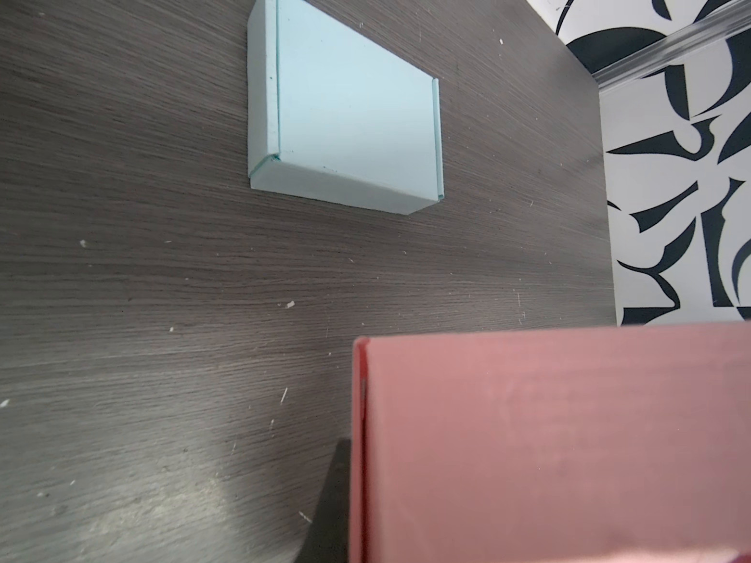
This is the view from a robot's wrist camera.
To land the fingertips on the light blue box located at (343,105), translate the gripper 0.010 m left, 0.086 m up and 0.180 m forward.
